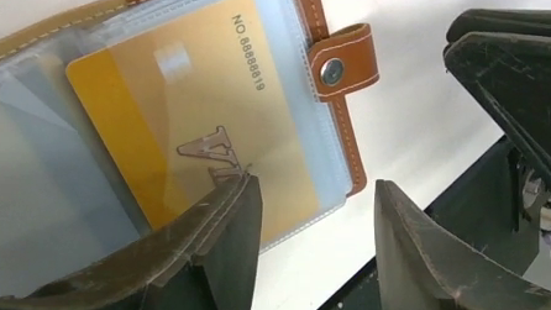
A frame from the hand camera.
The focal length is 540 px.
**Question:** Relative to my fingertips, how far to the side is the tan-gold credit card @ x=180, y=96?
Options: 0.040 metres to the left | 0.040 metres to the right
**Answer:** 0.040 metres to the left

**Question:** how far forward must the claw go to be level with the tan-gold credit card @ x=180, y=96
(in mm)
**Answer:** 25 millimetres.

